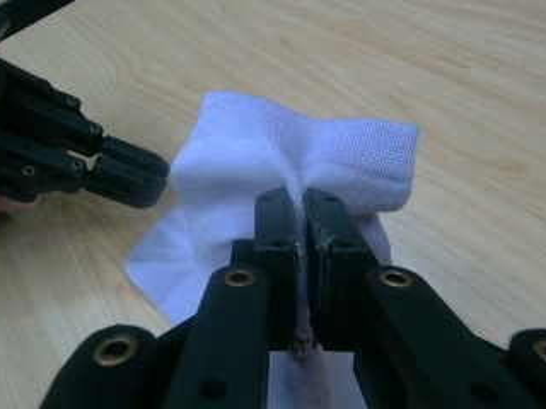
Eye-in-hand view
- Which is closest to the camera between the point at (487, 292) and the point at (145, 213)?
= point at (487, 292)
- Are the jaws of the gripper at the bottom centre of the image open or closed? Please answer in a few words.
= Closed, or nearly so
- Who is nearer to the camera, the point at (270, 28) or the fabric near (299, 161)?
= fabric near (299, 161)
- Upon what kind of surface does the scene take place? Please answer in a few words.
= A light wood-grain surface
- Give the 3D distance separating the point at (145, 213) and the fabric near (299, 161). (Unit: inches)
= 6.8
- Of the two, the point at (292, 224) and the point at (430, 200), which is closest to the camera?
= point at (292, 224)
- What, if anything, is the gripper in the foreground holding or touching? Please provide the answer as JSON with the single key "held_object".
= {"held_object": "pale lavender-white fabric item with a ribbed edge"}
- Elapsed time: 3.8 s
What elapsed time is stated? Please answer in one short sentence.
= The stated elapsed time is 3.8 seconds.
